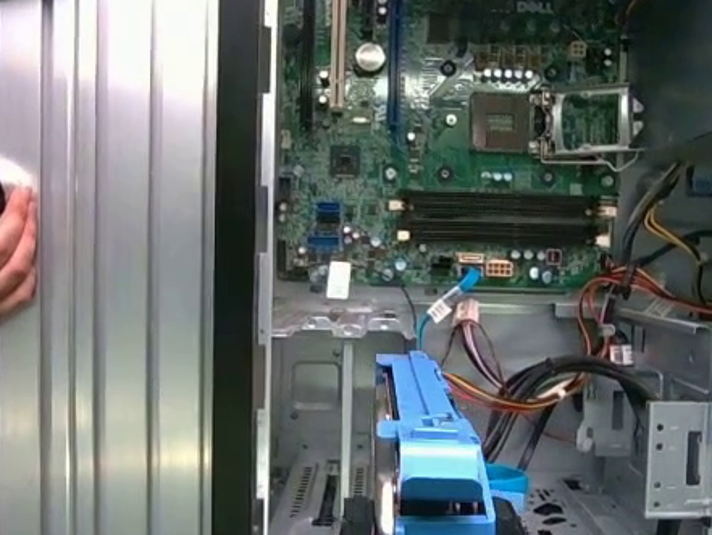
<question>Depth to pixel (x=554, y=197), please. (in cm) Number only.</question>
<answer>45.1</answer>
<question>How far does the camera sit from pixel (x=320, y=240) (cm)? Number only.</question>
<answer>45.8</answer>
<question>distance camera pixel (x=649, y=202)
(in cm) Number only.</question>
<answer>43.7</answer>
